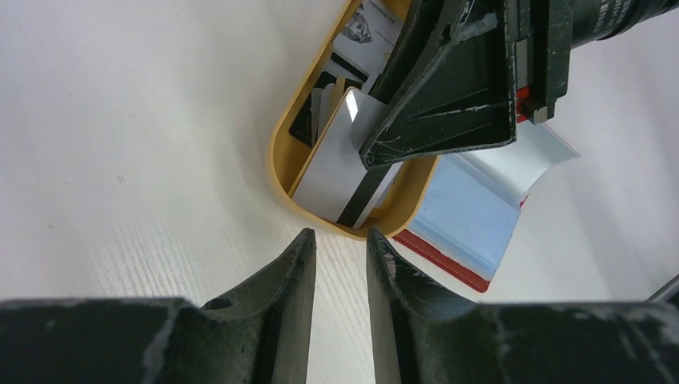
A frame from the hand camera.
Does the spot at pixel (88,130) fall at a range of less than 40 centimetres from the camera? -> Yes
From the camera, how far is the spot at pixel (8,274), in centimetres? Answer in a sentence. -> The spot at pixel (8,274) lies at roughly 18 centimetres from the camera.
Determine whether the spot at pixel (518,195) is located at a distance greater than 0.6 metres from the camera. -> No
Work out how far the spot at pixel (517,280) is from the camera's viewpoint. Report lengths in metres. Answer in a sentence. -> The estimated depth of the spot at pixel (517,280) from the camera is 0.30 metres.
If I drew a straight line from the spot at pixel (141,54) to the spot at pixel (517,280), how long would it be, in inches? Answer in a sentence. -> The actual distance between the spot at pixel (141,54) and the spot at pixel (517,280) is close to 13 inches.
